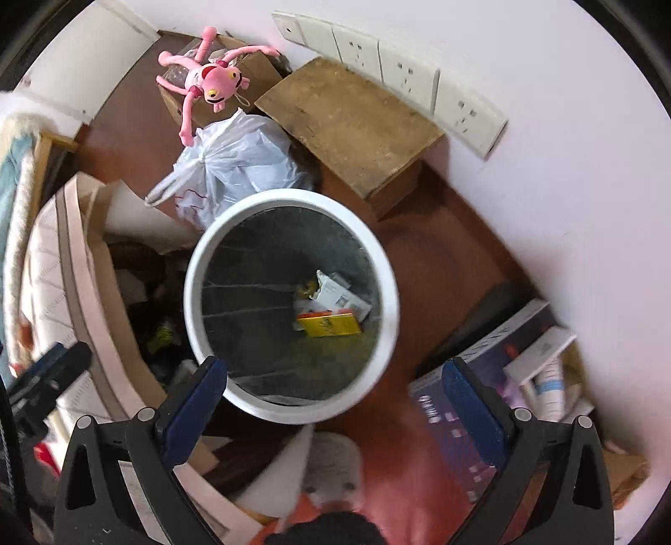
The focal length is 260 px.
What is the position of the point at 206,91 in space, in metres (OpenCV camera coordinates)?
(-0.253, -0.393, 0.368)

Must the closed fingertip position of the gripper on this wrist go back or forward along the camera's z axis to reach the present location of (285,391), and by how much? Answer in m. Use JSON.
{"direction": "forward", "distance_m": 0.160}

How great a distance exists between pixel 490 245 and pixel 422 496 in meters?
0.598

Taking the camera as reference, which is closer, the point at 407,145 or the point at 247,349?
the point at 407,145

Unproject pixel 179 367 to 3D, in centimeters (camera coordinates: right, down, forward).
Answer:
(-35.6, 19.3, 51.0)

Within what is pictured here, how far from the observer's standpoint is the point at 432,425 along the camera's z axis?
365 millimetres

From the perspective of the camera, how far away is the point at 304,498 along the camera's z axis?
1.400 feet

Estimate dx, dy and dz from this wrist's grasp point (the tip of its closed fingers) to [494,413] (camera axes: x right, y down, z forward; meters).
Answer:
(0.051, 0.005, -0.065)

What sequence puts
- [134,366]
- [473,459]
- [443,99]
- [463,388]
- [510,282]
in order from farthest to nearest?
[510,282]
[473,459]
[134,366]
[443,99]
[463,388]

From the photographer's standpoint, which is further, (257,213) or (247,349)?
(247,349)

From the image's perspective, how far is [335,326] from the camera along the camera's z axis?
1.454 ft

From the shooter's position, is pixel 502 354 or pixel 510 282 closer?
pixel 502 354

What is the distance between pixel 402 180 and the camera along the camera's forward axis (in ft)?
1.290

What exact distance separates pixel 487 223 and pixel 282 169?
0.391m

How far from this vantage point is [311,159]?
53.4cm

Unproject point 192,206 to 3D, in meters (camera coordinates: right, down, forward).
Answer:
(-0.297, -0.169, 0.479)

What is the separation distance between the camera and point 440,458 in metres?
0.446

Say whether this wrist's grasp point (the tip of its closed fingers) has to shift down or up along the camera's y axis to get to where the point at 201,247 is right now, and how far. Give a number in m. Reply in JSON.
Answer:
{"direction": "up", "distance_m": 0.082}

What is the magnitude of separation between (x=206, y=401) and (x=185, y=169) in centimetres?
52.6

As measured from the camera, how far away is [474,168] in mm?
296

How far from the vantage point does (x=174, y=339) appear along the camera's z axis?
1.752 feet

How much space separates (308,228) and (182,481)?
35.8 cm

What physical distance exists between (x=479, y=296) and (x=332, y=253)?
0.983 feet

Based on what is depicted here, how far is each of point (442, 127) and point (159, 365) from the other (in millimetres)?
751

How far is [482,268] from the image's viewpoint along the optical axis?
0.447m

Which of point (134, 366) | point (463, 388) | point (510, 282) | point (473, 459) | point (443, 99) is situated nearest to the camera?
point (463, 388)

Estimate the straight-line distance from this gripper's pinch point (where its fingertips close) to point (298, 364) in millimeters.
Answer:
262
